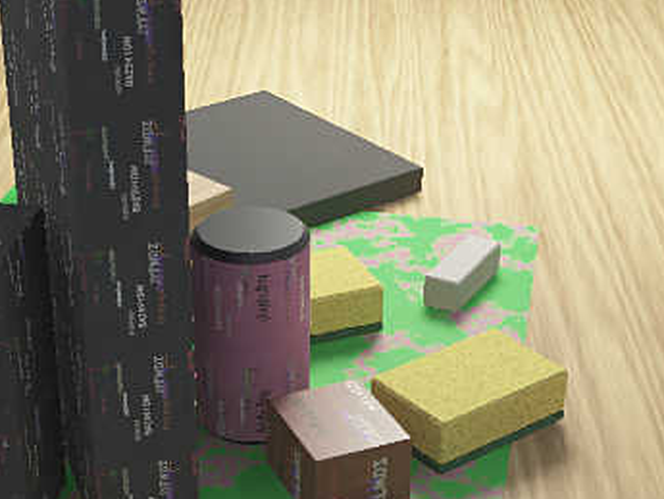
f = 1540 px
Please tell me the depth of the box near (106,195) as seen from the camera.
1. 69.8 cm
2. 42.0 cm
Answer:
1
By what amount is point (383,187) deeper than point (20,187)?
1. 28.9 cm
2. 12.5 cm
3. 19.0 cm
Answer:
1
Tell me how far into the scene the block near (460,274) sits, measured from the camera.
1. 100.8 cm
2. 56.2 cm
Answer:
1
